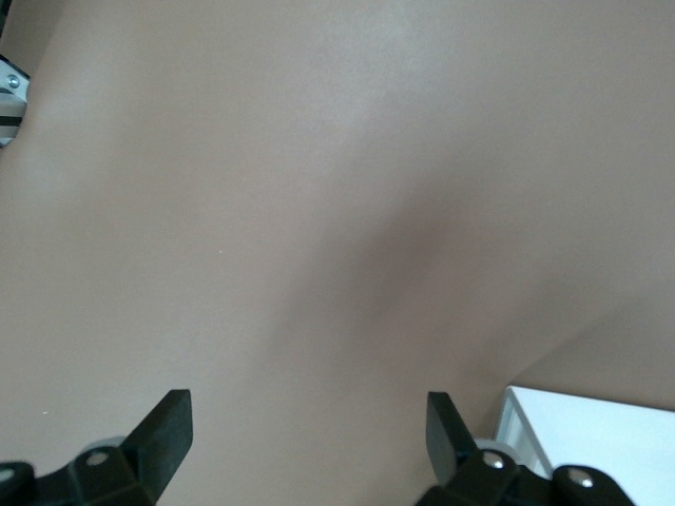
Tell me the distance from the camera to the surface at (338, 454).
48.4 cm

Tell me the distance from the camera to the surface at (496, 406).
44.5 cm

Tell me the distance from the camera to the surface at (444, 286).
41.0 cm

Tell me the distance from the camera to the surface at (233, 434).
48.9 cm

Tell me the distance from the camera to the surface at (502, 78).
35.1 cm

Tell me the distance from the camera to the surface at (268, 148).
38.7 cm

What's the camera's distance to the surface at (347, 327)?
43.4 cm

